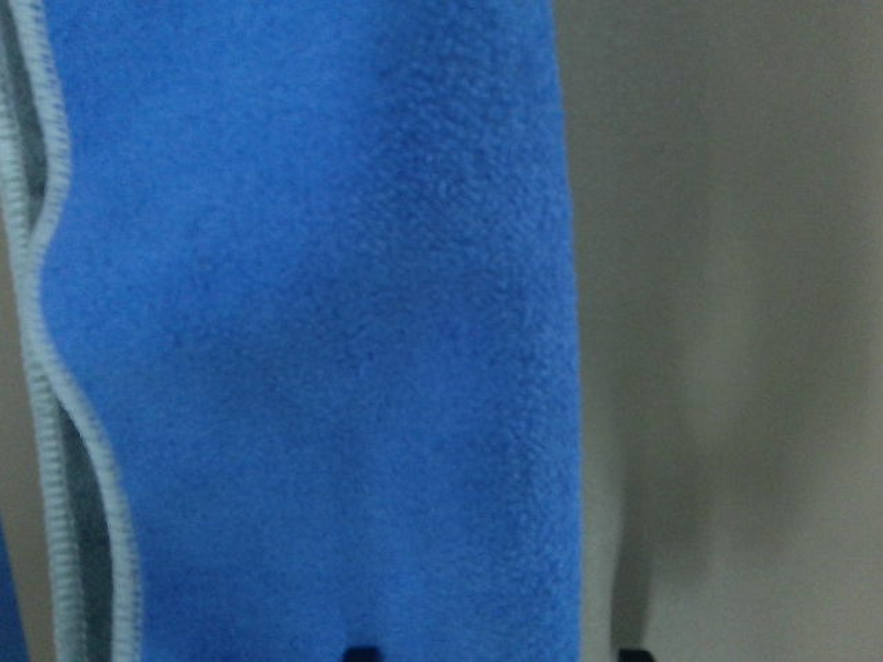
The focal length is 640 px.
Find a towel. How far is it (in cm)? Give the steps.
Pixel: (305, 316)
Endpoints: (33, 334), (574, 327)
Span in the image = √((574 - 33)² + (334 - 327)²) = 541 px
Physical span ≈ 11.0 cm
Distance = focal length · physical span / span in the image = 640 · 11.0 / 541 = 13.0 cm
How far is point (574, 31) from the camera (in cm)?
13.3
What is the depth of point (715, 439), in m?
0.15
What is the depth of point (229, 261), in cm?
12.5
